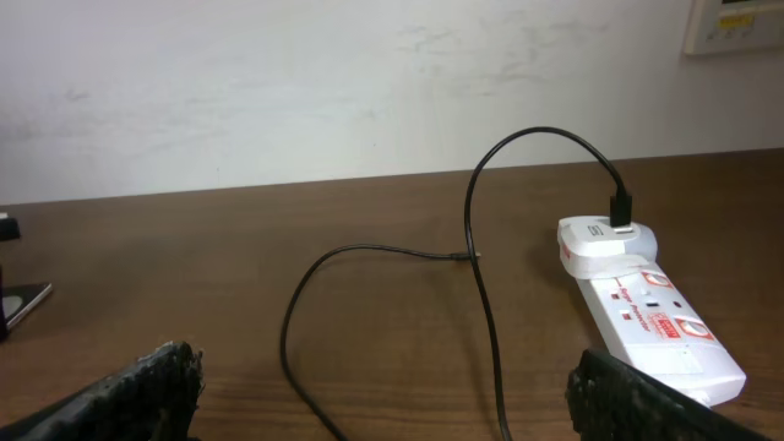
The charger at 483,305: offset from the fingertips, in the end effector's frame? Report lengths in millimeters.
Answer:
Move 83 mm right, 147 mm down and 221 mm forward.
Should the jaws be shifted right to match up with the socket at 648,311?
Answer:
yes
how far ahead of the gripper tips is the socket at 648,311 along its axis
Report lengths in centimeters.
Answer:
16.8 cm or so.
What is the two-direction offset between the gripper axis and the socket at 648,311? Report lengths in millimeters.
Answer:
The in-plane displacement from the gripper axis to the socket at 648,311 amounts to 192 mm right and 113 mm down.
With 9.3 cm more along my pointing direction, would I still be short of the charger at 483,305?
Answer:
yes
